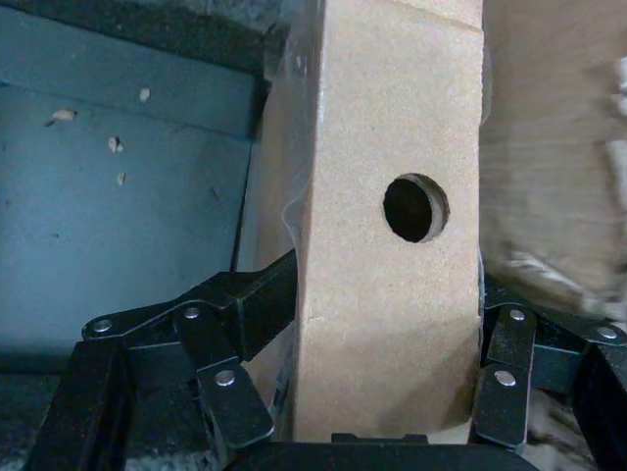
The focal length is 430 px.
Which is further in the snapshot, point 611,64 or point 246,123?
point 246,123

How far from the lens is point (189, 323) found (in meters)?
0.104

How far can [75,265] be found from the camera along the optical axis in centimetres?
29.7

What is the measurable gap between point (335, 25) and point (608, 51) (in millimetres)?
75

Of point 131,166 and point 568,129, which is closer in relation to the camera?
point 568,129

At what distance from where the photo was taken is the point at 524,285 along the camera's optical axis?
0.132 metres

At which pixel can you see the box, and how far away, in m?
(375, 127), 0.110 m

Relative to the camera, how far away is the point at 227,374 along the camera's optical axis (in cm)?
8.7

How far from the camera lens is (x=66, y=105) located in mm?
280

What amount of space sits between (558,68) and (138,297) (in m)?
0.287

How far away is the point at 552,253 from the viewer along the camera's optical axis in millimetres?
124

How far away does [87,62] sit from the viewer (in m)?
0.274

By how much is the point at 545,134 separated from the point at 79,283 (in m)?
0.294

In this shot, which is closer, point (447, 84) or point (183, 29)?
point (447, 84)

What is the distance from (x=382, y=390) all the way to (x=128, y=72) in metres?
0.264

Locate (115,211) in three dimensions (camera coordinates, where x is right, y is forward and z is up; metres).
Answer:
(-0.135, 0.297, 0.016)

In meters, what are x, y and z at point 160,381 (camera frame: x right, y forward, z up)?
(-0.037, 0.105, -0.035)

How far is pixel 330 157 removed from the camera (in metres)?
0.108
